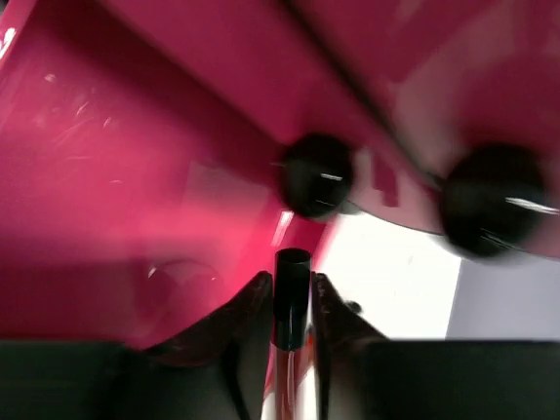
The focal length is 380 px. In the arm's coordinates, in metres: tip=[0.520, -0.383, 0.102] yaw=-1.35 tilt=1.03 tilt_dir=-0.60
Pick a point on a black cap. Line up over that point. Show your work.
Black cap: pixel (291, 291)
Spot straight below the gripper: (190, 249)
Error right in the image ≈ -0.013 m (measured in the arm's xy plane; from this camera angle, the point appears right of the landing spot)
Error up in the image ≈ 0.003 m
Image right, in the arm's axes = (cos(yaw), sin(yaw)) = (cos(-1.35), sin(-1.35)) = (0.219, -0.976)
Image up, in the arm's axes = (-sin(yaw), cos(yaw)) = (0.976, 0.219)
Move = error right · image right + error up · image up = -0.013 · (0.219, -0.976) + 0.003 · (0.976, 0.219) = (0.000, 0.013) m
Goal = tip + move = (0.520, -0.383) + (0.000, 0.013) = (0.520, -0.370) m
Length of the move = √(0.000² + 0.013²) = 0.013 m
Lined up already (within 0.02 m)? 0.013 < 0.02, so yes
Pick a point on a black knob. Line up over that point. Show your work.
Black knob: pixel (493, 195)
Spot straight below the gripper: (190, 249)
Error right in the image ≈ -0.010 m (measured in the arm's xy plane; from this camera angle, the point appears right of the landing spot)
Error up in the image ≈ 0.041 m
Image right, in the arm's axes = (cos(yaw), sin(yaw)) = (cos(-1.35), sin(-1.35)) = (0.219, -0.976)
Image up, in the arm's axes = (-sin(yaw), cos(yaw)) = (0.976, 0.219)
Move = error right · image right + error up · image up = -0.010 · (0.219, -0.976) + 0.041 · (0.976, 0.219) = (0.038, 0.019) m
Goal = tip + move = (0.520, -0.383) + (0.038, 0.019) = (0.558, -0.364) m
Length of the move = √(0.038² + 0.019²) = 0.042 m
Lined up already (within 0.02 m)? 0.042 ≥ 0.02, so no
